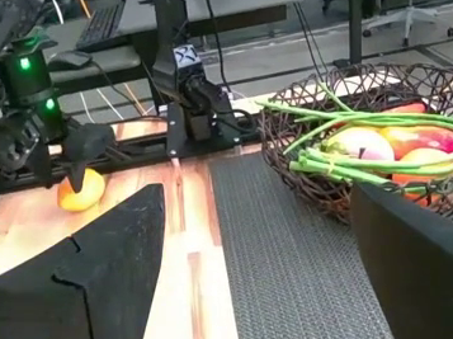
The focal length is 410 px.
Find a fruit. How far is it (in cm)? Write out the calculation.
Pixel: (74, 202)
Edges: (59, 202), (105, 180)
Apparent span = √((105 − 59)² + (202 − 180)²) = 51 px
True span ≈ 7.2 cm
Depth = focal length × true span / apparent span = 410 × 7.2 / 51 = 57.9 cm
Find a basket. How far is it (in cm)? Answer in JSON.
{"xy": [373, 88], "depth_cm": 69.8}
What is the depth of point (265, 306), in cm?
42.3
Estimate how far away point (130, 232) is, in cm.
7.6
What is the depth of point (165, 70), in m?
0.634
